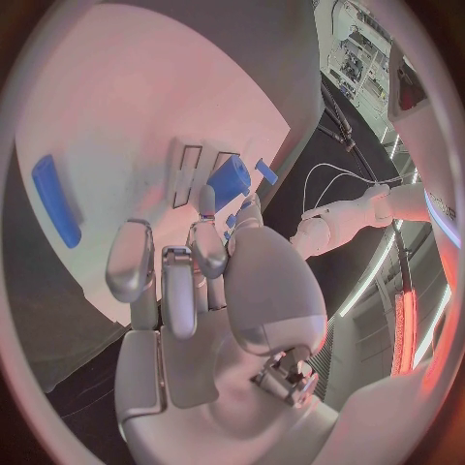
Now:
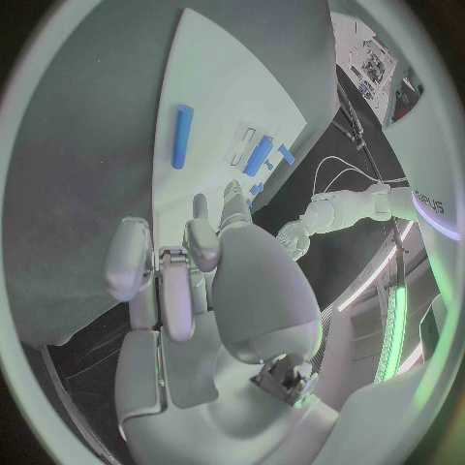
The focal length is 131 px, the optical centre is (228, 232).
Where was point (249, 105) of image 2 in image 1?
[179, 109]
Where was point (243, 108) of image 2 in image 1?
[168, 119]
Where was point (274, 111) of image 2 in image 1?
[236, 115]
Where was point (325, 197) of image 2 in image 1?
[317, 212]
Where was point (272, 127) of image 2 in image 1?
[239, 139]
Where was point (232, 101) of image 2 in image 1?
[138, 111]
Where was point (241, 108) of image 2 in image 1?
[164, 120]
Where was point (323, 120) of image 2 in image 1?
[308, 125]
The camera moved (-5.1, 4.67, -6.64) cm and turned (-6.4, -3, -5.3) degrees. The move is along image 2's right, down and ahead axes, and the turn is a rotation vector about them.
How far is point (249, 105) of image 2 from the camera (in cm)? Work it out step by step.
Match in image 1: (179, 109)
Lens distortion: too large to triangulate
Estimated depth ≈ 13.5 cm
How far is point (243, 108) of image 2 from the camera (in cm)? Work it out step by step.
Match in image 1: (168, 119)
Lens distortion: too large to triangulate
Estimated depth ≈ 13.5 cm
